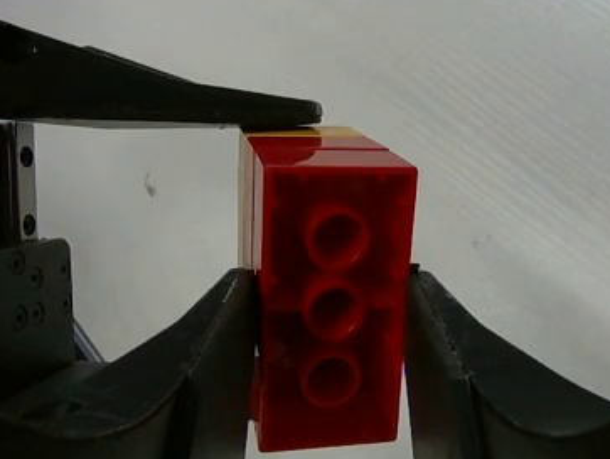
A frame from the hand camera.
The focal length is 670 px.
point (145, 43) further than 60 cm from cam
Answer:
no
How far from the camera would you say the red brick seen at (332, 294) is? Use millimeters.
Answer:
143 mm
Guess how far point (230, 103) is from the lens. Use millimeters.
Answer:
165 mm
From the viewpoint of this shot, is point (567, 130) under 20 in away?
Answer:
yes
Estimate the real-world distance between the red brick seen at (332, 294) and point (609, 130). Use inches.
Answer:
8.2 in
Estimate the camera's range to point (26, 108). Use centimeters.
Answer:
14.2 cm
